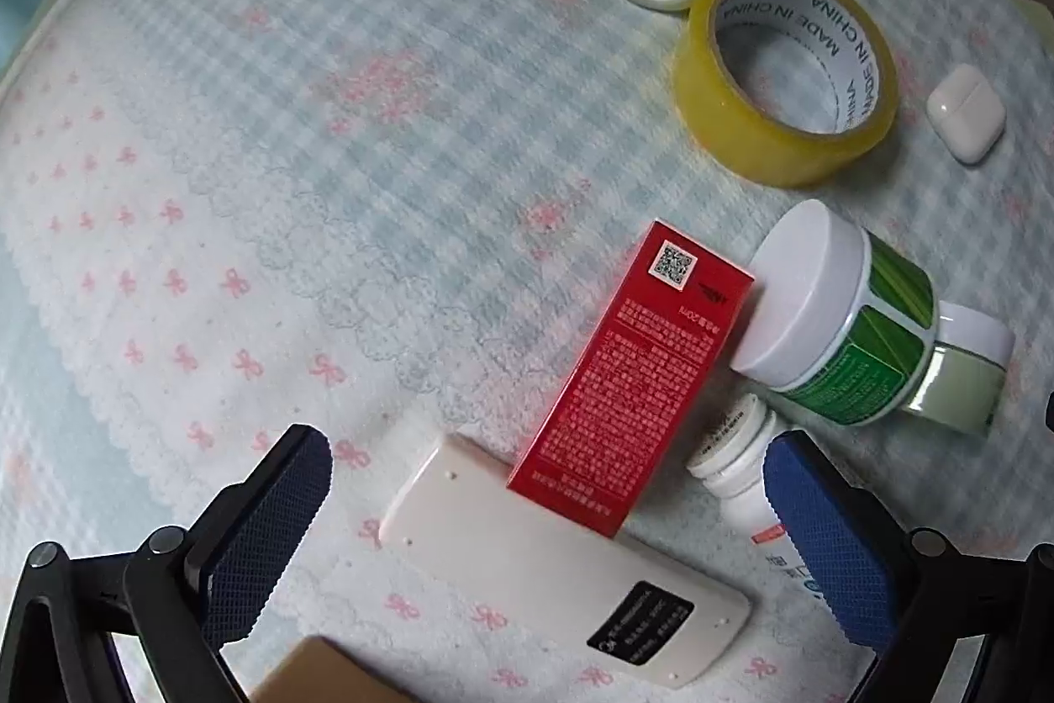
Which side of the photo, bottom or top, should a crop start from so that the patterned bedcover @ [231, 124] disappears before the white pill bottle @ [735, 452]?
top

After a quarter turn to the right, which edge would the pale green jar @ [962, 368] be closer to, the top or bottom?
bottom

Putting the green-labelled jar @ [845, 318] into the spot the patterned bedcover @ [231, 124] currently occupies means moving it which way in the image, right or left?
left

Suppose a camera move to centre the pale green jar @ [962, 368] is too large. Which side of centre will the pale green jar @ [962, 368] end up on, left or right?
left

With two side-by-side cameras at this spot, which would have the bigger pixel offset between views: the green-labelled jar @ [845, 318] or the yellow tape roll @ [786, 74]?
the green-labelled jar

